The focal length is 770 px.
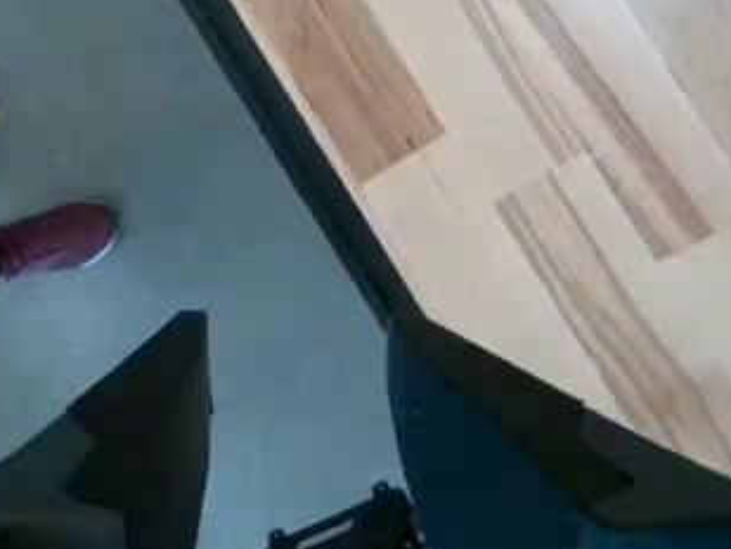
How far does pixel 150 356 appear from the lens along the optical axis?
0.087 meters

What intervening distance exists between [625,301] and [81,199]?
1.026m

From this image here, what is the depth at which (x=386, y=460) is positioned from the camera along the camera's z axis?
1.206m

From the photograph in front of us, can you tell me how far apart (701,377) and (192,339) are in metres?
0.312

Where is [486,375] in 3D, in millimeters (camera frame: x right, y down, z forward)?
(13, 11, 87)

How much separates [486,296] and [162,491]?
304 millimetres

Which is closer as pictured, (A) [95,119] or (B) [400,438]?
(B) [400,438]

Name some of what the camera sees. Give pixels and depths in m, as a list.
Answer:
- table (616, 145): 0.343 m

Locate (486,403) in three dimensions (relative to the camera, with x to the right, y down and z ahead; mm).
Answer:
(11, 13, 80)

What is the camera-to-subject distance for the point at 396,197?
0.359m

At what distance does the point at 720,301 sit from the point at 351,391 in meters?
0.875

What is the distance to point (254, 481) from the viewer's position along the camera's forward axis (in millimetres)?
1242

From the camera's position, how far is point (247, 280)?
118.1 cm

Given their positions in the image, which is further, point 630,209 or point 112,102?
point 112,102

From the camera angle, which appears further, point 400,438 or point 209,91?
point 209,91

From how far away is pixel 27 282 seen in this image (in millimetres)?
1238

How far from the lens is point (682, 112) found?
33.7cm

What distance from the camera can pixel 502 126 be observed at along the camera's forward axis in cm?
34.7
